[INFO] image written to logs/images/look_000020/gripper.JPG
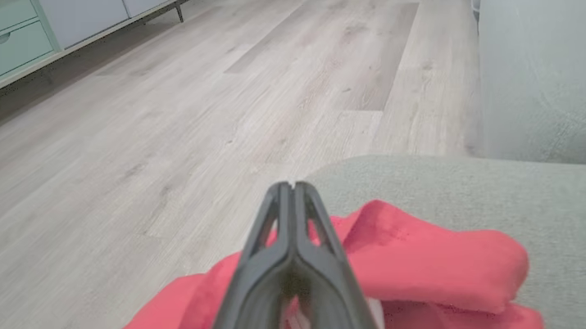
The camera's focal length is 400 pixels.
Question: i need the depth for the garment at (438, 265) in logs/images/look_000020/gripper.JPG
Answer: 0.17 m

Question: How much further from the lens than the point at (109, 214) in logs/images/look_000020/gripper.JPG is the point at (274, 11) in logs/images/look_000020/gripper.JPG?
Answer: 1.47 m

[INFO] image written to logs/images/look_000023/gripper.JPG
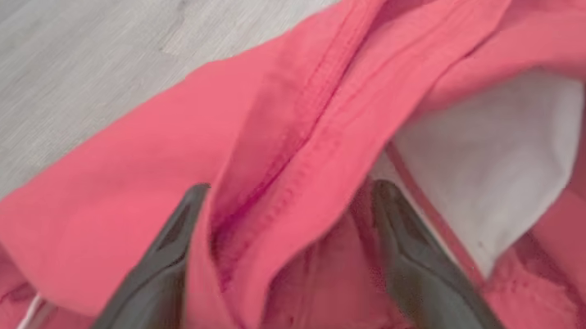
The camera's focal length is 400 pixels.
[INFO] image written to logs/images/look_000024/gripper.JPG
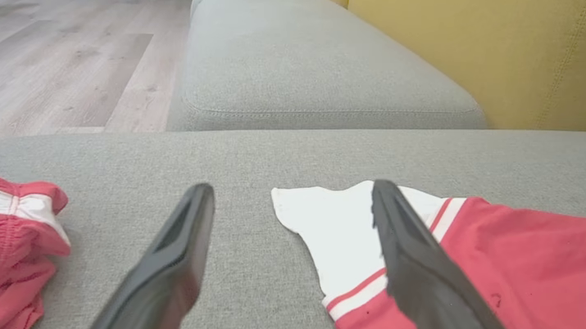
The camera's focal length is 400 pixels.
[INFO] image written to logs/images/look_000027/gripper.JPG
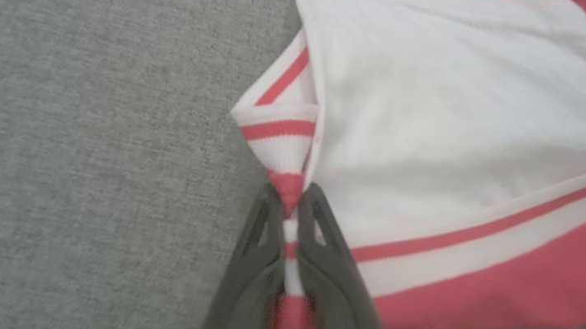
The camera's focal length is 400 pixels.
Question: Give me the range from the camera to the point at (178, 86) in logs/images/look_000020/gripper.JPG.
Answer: 1.65 m

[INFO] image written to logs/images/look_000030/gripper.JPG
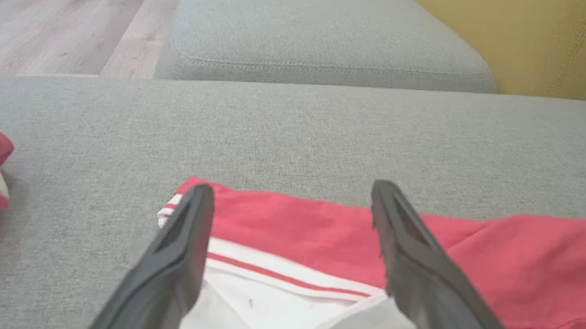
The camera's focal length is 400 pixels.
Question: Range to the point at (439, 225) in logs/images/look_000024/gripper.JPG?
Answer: 0.31 m

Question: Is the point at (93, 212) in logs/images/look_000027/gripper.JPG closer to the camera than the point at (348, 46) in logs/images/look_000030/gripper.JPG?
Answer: yes

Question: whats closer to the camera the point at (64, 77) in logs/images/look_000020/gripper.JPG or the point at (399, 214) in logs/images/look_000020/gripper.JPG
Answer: the point at (399, 214) in logs/images/look_000020/gripper.JPG

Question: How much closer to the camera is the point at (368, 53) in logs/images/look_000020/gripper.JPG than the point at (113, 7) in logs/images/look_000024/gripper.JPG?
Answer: 1.24 m

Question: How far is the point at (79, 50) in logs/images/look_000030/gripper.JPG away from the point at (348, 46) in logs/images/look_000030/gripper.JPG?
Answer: 1.10 m

